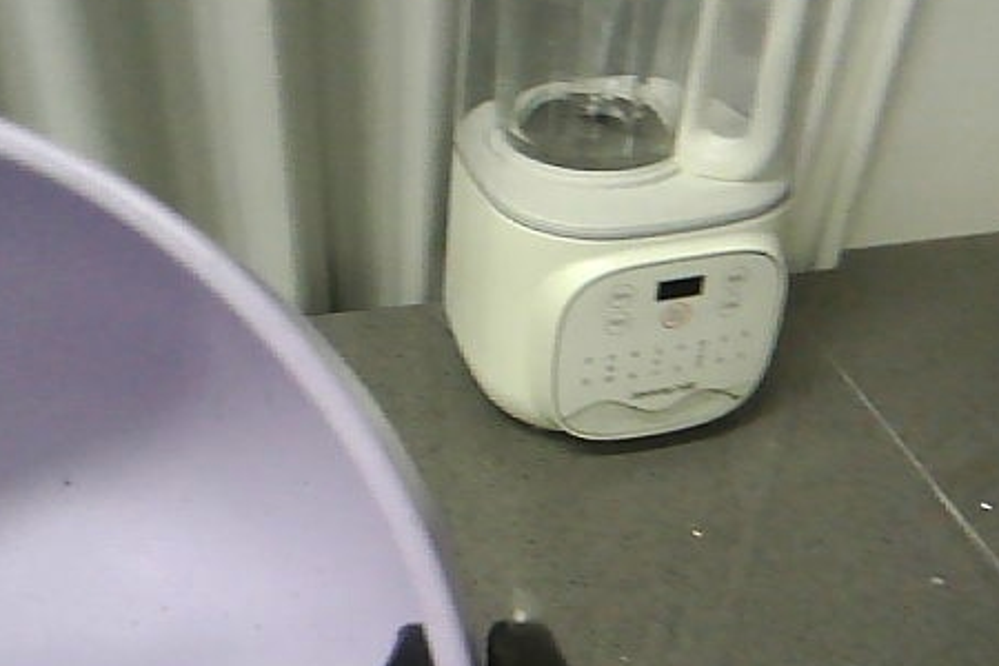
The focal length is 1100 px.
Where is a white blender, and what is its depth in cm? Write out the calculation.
Location: (618, 285)
Opposite edges: (455, 161), (787, 193)
Size in the image = sqrt((787 - 455)**2 + (193 - 161)**2) = 334 px
True size ~ 21.5 cm
Depth = focal length * true size / size in the image = 1100 * 21.5 / 334 = 70.8 cm
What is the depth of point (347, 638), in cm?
14.9
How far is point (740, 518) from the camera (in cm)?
72.3
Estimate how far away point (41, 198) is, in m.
0.13
